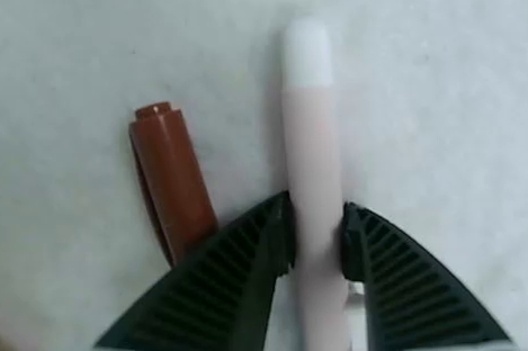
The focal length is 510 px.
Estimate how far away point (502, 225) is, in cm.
13.9
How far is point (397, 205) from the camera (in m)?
0.14
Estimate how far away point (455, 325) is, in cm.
8.7
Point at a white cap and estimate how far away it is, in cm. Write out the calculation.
Pixel: (305, 53)
Edge pixels: (304, 18), (308, 87)
Size in pixels = sqrt((308 - 304)**2 + (87 - 18)**2) = 69 px
Real size ~ 1.7 cm
Distance from the camera = focal length * real size / size in pixels = 510 * 1.7 / 69 = 12.6 cm
